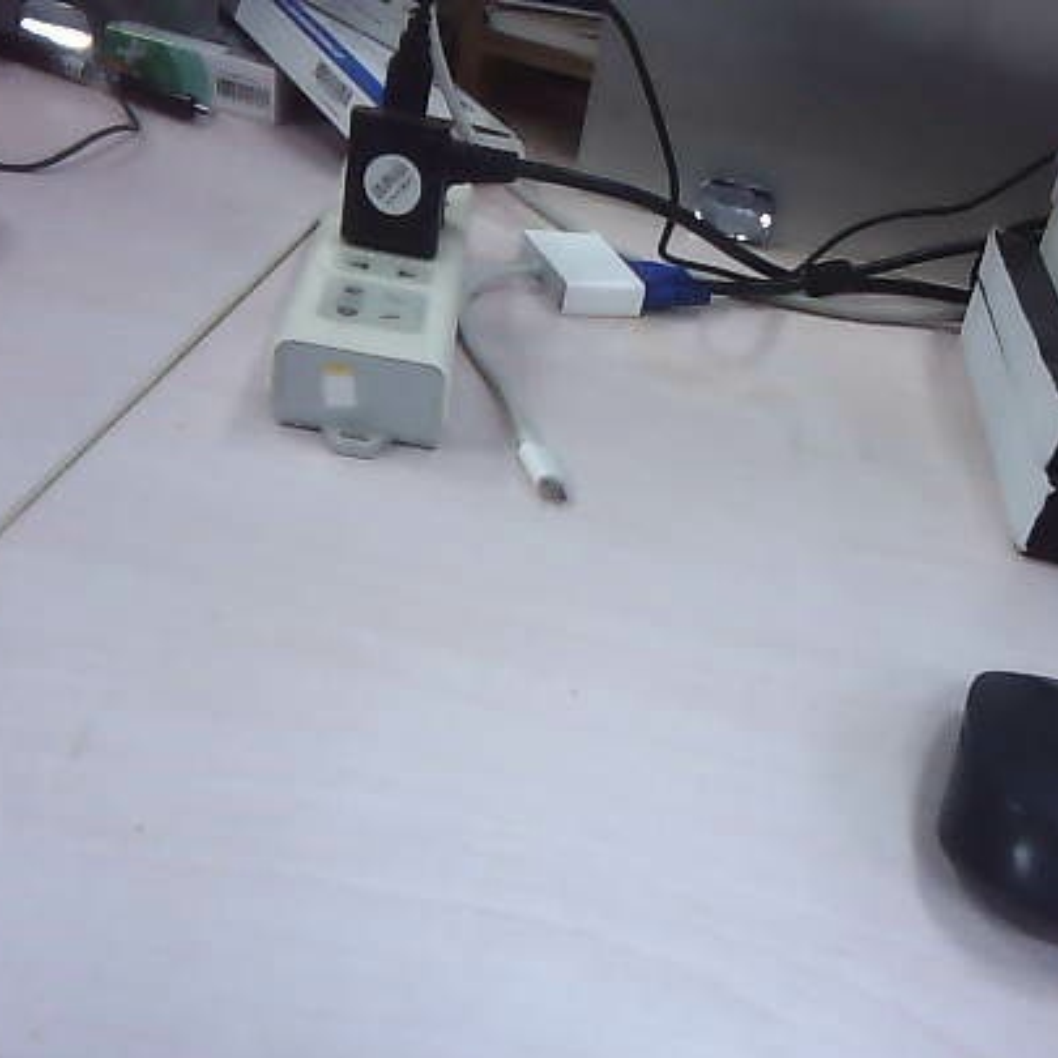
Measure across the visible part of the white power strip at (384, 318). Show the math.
Actual size ~ 5.6 cm
Opposite edges: (288, 305), (456, 329)
Size in pixels = sqrt((456 - 288)**2 + (329 - 305)**2) = 170 px
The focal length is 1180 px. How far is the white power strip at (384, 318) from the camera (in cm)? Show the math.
Depth = focal length * actual size / size in pixels = 1180 * 5.6 / 170 = 38.9 cm
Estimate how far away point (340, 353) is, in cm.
38.2
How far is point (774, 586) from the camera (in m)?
0.39
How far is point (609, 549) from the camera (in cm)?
38.4
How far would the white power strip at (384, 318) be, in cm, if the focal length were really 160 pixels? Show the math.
Depth = focal length * actual size / size in pixels = 160 * 5.6 / 170 = 5.3 cm
